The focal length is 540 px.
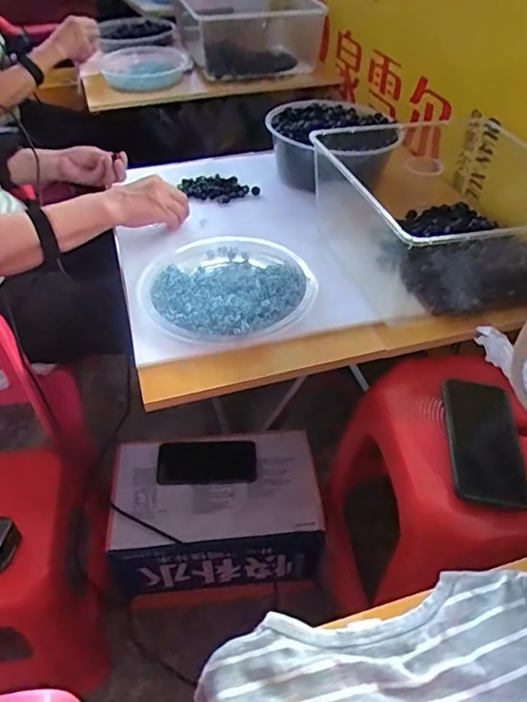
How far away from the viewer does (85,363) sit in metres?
1.18

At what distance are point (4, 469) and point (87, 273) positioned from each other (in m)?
0.33

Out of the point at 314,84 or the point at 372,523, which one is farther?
the point at 314,84

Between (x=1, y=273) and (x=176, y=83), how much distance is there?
0.69 meters

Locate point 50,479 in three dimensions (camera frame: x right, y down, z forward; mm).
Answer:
(-319, 192, 807)

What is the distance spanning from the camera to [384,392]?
0.71 meters

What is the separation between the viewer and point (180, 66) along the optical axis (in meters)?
1.19

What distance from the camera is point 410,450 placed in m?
0.64

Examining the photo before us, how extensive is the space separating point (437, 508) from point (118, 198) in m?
0.58

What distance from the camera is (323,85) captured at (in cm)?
131.9

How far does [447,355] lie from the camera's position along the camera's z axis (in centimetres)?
69.8

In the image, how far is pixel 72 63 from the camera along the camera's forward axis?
4.380 feet

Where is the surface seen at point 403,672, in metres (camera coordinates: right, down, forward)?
(0.095, 0.218, 0.365)

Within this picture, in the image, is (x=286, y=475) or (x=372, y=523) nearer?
(x=286, y=475)

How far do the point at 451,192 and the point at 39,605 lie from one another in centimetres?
89.5

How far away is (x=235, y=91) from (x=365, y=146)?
0.49 m

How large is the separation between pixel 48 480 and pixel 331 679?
57.6cm

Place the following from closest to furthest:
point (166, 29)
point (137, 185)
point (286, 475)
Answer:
point (137, 185)
point (286, 475)
point (166, 29)

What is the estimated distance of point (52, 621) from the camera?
705mm

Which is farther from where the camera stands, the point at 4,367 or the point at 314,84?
the point at 314,84

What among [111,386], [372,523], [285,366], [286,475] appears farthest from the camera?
[111,386]

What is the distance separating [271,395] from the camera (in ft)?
3.92

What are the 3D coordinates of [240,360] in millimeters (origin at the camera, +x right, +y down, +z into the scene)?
(-28, 12, 661)
